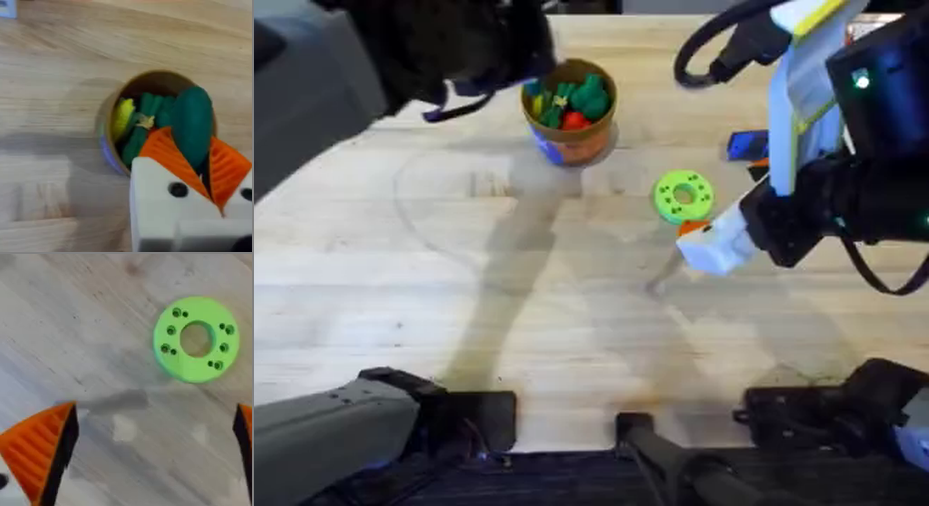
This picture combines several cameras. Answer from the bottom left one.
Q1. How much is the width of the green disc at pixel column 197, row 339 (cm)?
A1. 8.7

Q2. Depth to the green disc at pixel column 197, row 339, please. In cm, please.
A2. 35.2

